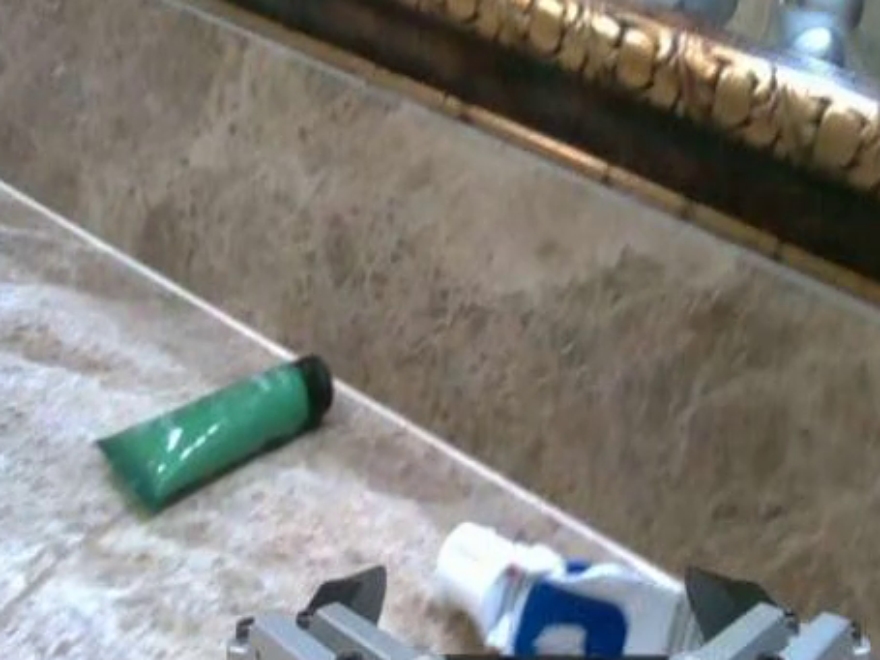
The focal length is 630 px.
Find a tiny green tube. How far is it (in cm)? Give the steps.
Location: (165, 455)
Opposite edges: (121, 478), (332, 386)
Size in the image = sqrt((332 - 121)^2 + (478 - 386)^2) = 230 px
Actual size ≈ 9.7 cm
Distance from the camera = focal length * actual size / size in the image = 630 * 9.7 / 230 = 26.6 cm
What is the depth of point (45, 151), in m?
0.40
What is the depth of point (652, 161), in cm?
26.7
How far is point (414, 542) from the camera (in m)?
0.28
